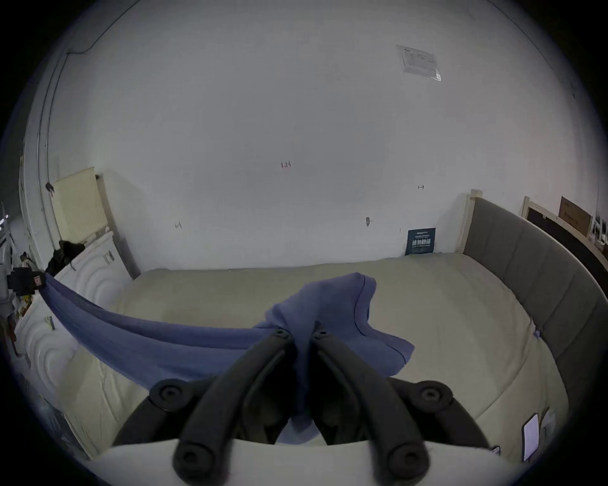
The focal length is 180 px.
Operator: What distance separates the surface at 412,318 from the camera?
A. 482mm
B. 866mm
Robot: A. 482mm
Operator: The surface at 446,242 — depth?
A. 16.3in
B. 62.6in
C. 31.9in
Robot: C. 31.9in
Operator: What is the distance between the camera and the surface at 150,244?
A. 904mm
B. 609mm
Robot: A. 904mm
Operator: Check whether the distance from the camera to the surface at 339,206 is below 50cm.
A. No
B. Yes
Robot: A. No
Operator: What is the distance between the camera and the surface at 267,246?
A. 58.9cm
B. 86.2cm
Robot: B. 86.2cm
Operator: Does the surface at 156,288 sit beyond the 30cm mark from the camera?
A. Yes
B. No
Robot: A. Yes
